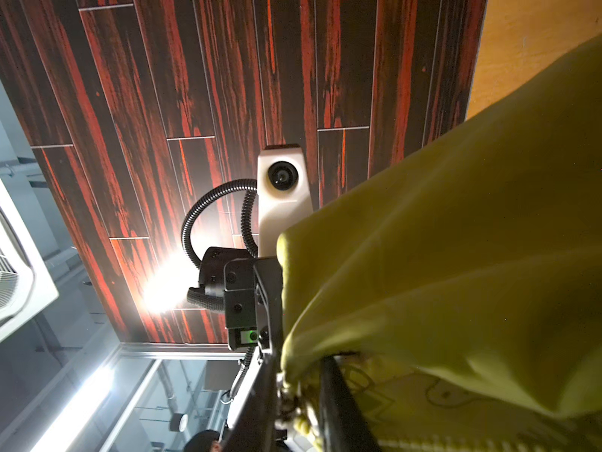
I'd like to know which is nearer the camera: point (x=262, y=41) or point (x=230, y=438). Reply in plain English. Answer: Point (x=230, y=438), by the look of it.
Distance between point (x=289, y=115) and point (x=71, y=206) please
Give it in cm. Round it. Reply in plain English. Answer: It comes to 60 cm.
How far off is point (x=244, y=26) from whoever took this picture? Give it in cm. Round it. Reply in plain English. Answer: Depth: 47 cm.
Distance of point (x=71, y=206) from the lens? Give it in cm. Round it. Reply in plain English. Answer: The depth is 64 cm.
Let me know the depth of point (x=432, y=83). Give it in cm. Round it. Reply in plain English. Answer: It's about 50 cm away.
